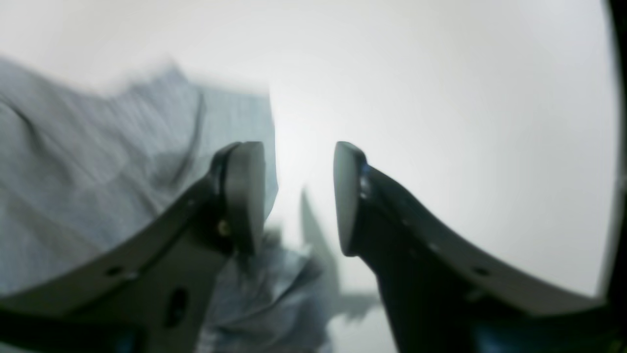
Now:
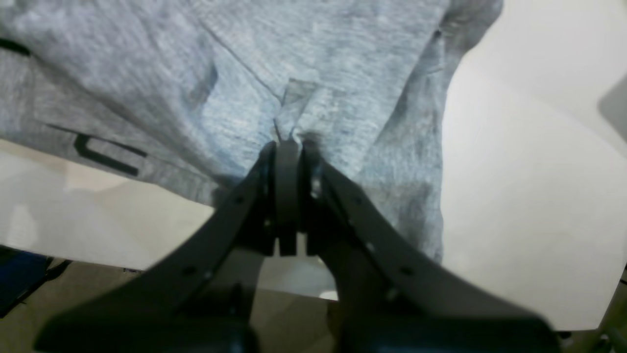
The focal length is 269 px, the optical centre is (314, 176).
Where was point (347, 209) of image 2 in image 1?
on the gripper
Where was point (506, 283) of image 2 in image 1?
out of view
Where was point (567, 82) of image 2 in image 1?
out of view
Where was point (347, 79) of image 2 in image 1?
out of view
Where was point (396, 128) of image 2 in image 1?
out of view
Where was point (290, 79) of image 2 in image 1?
out of view
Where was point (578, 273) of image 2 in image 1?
out of view
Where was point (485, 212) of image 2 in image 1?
out of view
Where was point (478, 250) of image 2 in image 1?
out of view
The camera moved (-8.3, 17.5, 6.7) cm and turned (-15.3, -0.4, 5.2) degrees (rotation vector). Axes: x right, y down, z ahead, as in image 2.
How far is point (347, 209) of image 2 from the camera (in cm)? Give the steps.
Same point in image 1: it moves with the camera, so can't triangulate
Depth by eye ≈ 7.9 cm
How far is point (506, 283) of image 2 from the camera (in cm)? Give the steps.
Same point in image 1: out of view, so can't triangulate
Depth by eye ≈ 22.4 cm
